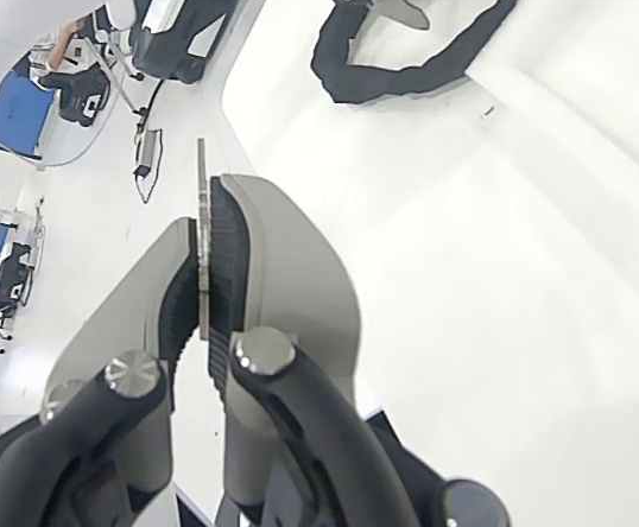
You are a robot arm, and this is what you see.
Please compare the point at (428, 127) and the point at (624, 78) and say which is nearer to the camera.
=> The point at (624, 78) is closer.
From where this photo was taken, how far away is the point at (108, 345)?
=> Estimated at 92 mm.
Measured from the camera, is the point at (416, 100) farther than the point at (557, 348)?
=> yep
